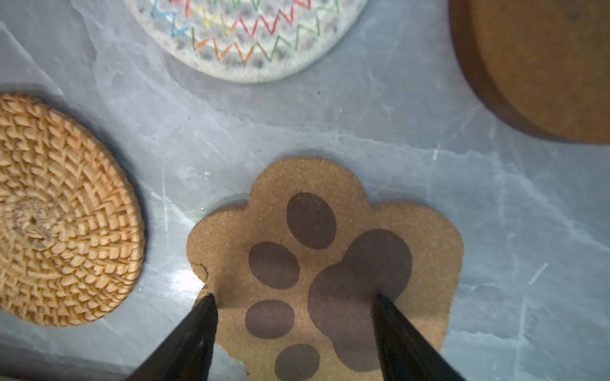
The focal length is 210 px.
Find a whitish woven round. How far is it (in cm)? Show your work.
Location: (71, 220)
Edge pixels: (72, 119), (72, 324)
Size in the image = 324 - 119 = 205 px
Real size: about 9.8 cm
Depth = focal length * real size / size in the image = 210 * 9.8 / 205 = 10.0 cm
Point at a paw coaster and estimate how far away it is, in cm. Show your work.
Location: (293, 258)
Edge pixels: (193, 269), (460, 269)
Size in the image = 460 - 193 = 267 px
Real size: about 11.7 cm
Depth = focal length * real size / size in the image = 210 * 11.7 / 267 = 9.2 cm
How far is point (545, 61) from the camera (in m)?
0.072
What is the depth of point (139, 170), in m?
0.098
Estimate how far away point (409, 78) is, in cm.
8.5
